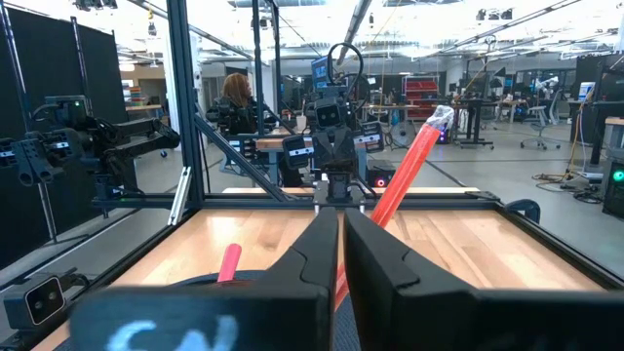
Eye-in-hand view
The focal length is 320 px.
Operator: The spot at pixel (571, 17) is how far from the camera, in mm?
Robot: 4194mm, roughly.
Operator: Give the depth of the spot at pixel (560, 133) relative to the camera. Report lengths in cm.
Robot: Around 441.5cm.
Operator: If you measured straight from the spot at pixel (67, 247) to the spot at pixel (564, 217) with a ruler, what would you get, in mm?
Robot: About 4034mm apart.
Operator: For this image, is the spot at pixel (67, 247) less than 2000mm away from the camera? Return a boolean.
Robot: False
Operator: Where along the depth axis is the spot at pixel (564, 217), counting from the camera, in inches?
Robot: Roughly 105.1in from the viewpoint.
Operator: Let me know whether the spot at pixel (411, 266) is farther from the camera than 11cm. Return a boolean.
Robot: False
